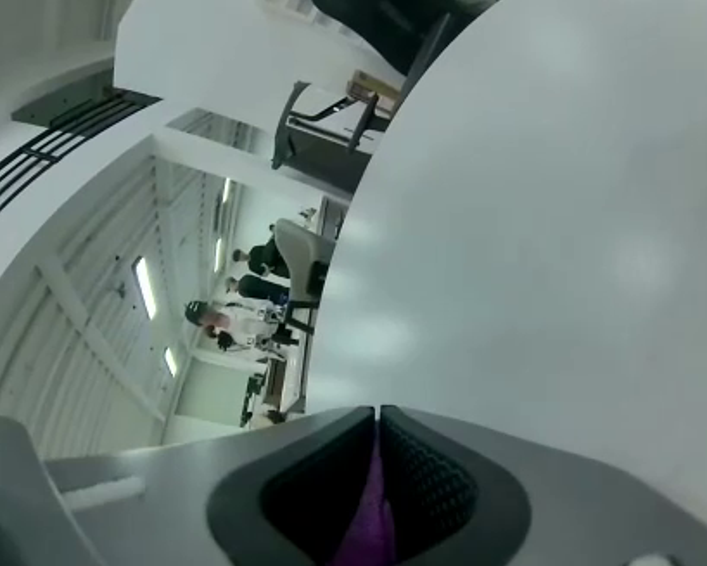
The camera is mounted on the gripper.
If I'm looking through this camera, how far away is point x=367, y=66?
2.29 meters.

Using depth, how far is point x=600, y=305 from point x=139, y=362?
4.66 meters.

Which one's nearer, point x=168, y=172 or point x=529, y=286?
Point x=529, y=286.

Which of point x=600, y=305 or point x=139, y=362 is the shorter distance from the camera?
Point x=600, y=305.

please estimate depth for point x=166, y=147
2.20 meters.

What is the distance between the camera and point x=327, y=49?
2.17 meters.

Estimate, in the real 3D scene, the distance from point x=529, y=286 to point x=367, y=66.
3.16 meters.

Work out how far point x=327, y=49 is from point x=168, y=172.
2.49 meters.

